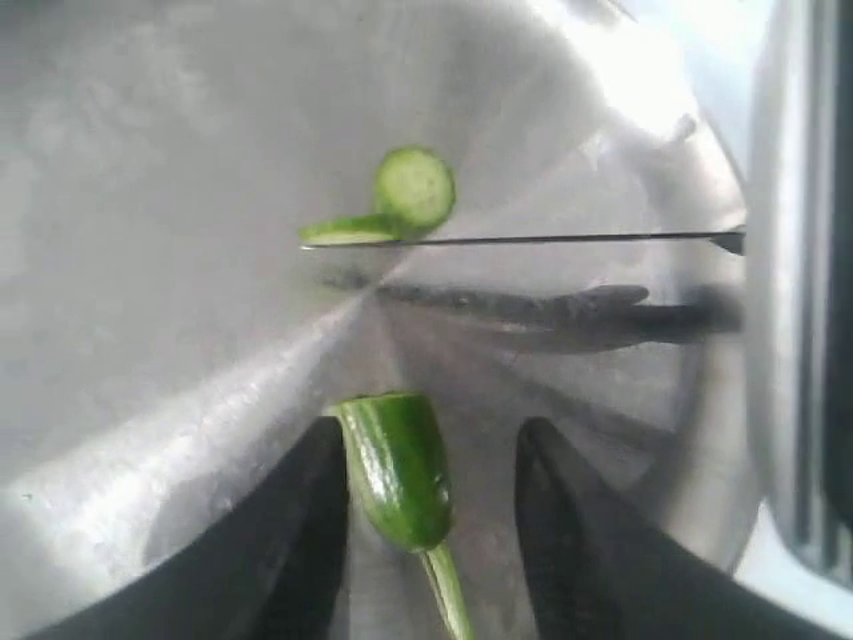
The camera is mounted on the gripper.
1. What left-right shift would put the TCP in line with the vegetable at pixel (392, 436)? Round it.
1 cm to the left
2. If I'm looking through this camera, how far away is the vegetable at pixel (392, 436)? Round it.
16 cm
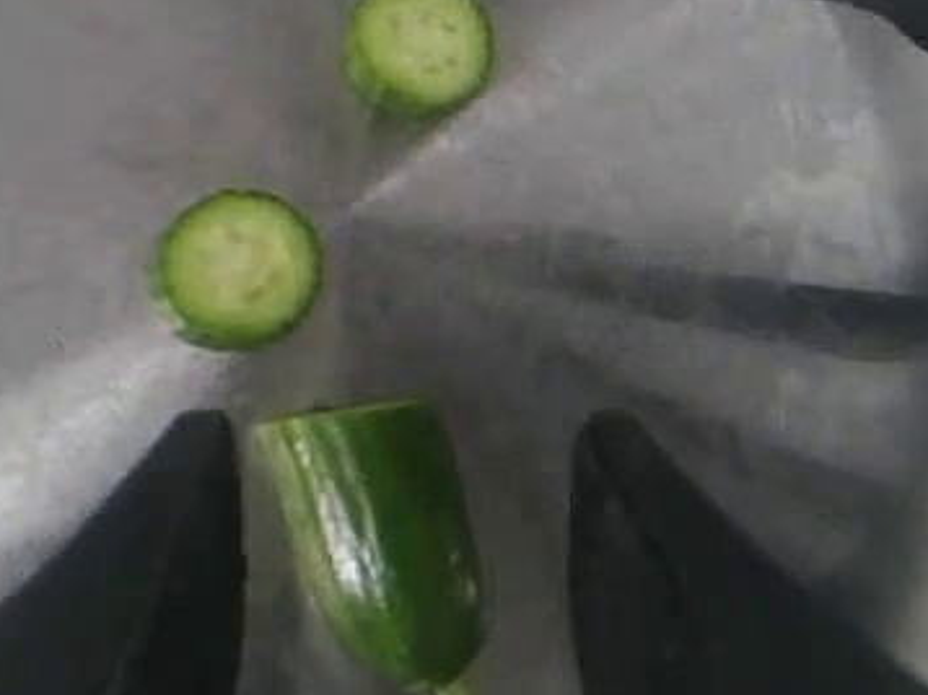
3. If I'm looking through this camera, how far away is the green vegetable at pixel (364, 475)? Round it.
17 cm
